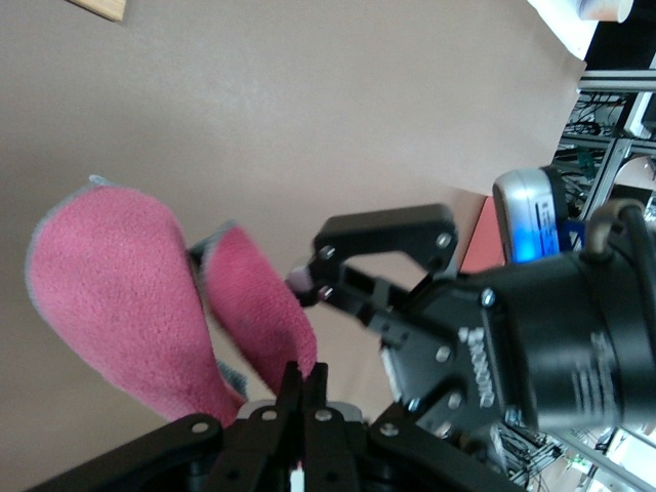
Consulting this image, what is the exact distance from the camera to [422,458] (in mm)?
98

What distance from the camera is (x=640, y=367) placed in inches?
5.93

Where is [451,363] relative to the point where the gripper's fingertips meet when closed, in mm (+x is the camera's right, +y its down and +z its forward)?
(68, -8, 25)

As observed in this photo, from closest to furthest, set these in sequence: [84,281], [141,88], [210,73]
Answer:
[84,281], [141,88], [210,73]

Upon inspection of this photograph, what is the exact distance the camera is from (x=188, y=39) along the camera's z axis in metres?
0.438

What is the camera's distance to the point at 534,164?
3.481ft

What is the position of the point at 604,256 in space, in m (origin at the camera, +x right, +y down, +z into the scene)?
(0.116, 0.003, 0.167)

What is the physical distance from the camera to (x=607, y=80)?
3.489ft

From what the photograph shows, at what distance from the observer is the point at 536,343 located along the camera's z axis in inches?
6.97

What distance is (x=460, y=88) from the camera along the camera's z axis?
765mm

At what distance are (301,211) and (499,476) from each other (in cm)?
54.2

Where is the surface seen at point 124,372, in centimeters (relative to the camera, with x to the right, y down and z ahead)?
(-7.1, 4.2, 13.5)

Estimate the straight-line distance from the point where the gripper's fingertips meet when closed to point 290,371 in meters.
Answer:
0.020

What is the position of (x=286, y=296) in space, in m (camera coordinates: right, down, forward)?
(-0.017, 0.018, 0.154)

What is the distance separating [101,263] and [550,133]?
119.0cm

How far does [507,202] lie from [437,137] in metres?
0.587

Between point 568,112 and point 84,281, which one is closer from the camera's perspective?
point 84,281

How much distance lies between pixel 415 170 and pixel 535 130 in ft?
1.517

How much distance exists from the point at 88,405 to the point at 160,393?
1.541ft

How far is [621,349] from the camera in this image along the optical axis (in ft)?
0.504

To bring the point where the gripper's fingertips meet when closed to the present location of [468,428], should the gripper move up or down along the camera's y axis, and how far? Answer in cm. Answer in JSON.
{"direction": "down", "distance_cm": 2.4}

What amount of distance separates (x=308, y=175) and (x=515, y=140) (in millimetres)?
618

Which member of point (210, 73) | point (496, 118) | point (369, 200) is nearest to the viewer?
point (210, 73)

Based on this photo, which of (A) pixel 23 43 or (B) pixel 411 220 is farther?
(A) pixel 23 43

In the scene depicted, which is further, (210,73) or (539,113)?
(539,113)

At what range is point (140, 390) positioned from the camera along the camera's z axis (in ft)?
0.442

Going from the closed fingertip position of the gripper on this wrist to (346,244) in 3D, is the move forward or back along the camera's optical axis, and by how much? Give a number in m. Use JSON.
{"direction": "forward", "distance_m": 0.032}
